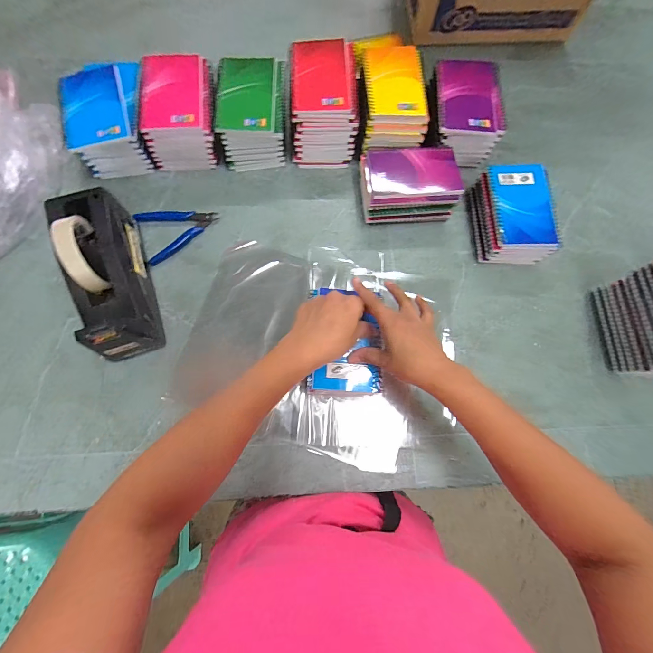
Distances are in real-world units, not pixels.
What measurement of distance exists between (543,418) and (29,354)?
718 millimetres

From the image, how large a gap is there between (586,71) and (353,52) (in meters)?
0.478

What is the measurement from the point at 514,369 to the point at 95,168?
0.698m

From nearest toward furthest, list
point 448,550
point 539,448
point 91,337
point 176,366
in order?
point 539,448, point 91,337, point 176,366, point 448,550

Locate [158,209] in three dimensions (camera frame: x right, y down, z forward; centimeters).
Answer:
(-26.2, -18.2, 50.7)

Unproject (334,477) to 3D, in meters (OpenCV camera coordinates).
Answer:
(0.010, 0.197, 0.423)

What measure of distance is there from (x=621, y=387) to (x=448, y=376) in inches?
12.93

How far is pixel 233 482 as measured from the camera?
410mm

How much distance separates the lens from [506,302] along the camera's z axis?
1.632ft

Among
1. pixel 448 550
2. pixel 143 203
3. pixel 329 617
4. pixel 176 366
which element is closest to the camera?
pixel 329 617

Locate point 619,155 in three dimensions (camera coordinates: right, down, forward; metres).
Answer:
(0.508, -0.296, 0.567)

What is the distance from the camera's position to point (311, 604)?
0.214 meters

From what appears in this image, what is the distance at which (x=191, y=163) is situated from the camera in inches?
20.49

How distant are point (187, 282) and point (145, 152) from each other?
0.688 feet

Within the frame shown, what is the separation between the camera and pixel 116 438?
42.5 centimetres

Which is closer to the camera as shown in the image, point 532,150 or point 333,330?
point 333,330

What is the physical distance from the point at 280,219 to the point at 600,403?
0.541 metres

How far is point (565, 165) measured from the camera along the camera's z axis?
0.558 meters

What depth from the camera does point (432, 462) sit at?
1.425ft

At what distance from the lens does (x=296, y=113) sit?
466mm

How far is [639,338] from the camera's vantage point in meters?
0.434

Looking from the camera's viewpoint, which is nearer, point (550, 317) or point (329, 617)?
point (329, 617)

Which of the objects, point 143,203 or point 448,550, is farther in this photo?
point 448,550
